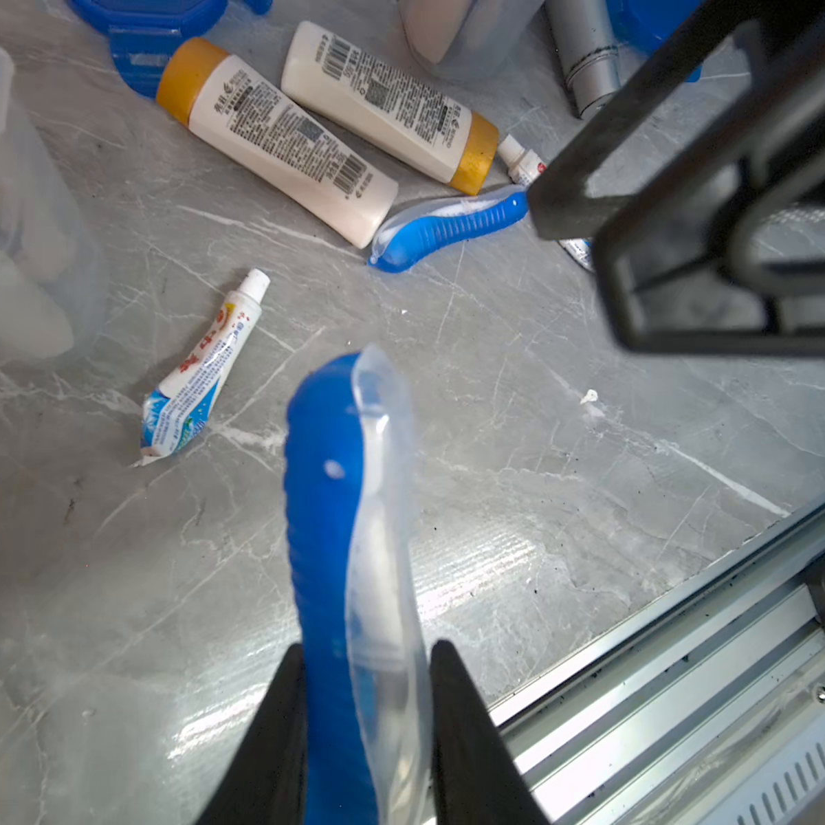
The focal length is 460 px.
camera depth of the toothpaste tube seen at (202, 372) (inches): 8
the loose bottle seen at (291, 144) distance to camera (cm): 22
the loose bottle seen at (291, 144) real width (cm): 4
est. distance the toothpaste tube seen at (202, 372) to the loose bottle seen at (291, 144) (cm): 11
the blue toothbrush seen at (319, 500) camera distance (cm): 6
